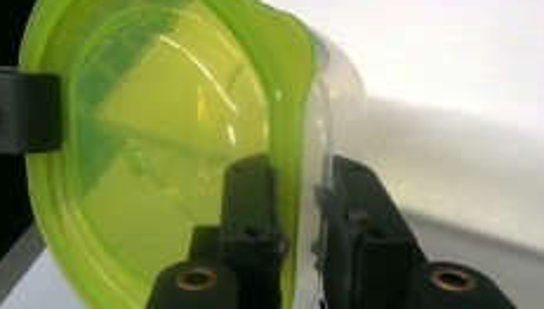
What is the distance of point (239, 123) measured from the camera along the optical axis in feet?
0.447

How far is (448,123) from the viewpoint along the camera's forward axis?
0.431m

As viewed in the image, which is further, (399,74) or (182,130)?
(399,74)

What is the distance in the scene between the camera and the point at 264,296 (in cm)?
7.8

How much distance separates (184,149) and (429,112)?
1.082 ft

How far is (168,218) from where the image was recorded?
0.172 metres

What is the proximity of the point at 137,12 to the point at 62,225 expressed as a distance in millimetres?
86

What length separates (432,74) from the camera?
44.1 centimetres

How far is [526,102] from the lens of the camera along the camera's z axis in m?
0.406

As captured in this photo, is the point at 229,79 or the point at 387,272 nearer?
the point at 387,272

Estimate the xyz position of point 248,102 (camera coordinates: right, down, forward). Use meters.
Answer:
(-0.006, -0.013, 0.130)

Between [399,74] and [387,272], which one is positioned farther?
[399,74]

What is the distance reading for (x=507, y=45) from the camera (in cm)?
41.0

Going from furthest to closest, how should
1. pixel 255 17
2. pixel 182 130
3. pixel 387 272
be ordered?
pixel 182 130 > pixel 255 17 > pixel 387 272

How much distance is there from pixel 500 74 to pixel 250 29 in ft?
1.171

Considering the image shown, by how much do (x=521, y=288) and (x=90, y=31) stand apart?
1.010ft

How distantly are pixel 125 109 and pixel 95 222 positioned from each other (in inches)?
1.95

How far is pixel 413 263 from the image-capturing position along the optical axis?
7.6cm

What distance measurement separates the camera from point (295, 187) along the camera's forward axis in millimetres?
112

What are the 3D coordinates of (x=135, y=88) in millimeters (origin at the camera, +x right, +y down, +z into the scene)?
(-43, -21, 159)

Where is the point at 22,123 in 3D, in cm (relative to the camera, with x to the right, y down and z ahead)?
(-6.9, -0.9, 13.8)

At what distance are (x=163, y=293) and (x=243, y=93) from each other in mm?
72

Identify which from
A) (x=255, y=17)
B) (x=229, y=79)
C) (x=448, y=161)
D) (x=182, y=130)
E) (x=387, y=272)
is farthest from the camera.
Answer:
(x=448, y=161)
